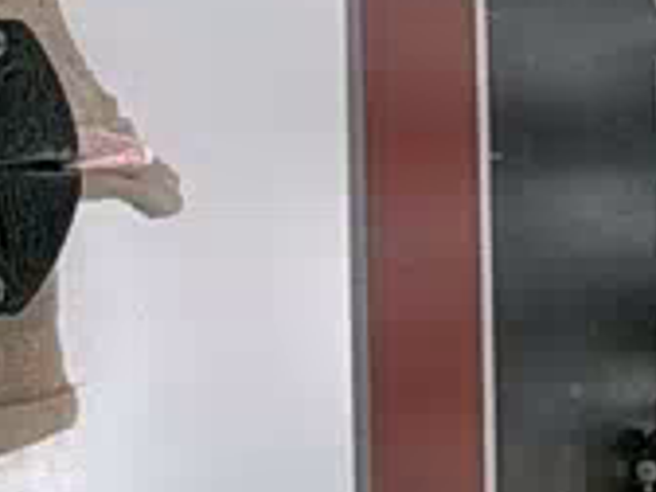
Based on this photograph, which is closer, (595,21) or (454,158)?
(454,158)

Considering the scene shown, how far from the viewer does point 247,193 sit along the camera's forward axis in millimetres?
415

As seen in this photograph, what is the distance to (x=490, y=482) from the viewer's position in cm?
318.7

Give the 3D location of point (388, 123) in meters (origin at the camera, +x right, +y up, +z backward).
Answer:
(0.183, 0.373, -2.530)

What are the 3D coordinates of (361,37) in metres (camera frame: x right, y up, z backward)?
(0.095, 0.595, -2.366)

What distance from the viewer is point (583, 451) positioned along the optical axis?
171.17 inches

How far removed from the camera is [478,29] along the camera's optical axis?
9.944 feet

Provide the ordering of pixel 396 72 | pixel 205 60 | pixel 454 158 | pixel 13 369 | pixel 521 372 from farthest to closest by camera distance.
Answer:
1. pixel 521 372
2. pixel 454 158
3. pixel 396 72
4. pixel 205 60
5. pixel 13 369

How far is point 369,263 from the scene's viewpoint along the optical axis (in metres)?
2.463

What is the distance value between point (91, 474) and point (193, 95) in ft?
0.532

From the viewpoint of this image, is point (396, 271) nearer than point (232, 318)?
No

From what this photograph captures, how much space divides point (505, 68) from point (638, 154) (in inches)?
103.98

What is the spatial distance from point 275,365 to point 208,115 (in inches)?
5.26

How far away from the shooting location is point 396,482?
2.662 metres

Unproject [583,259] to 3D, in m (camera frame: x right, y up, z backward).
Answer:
(1.311, -0.066, -4.318)

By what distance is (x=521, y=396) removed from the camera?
3521 millimetres

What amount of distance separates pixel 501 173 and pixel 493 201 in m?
0.142

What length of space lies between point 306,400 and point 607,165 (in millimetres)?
4616

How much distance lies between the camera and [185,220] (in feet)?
1.232

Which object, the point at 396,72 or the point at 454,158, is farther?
the point at 454,158

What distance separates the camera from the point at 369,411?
251.4cm

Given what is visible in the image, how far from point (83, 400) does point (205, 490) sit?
3.58 inches

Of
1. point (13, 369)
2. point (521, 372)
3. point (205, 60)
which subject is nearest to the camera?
point (13, 369)
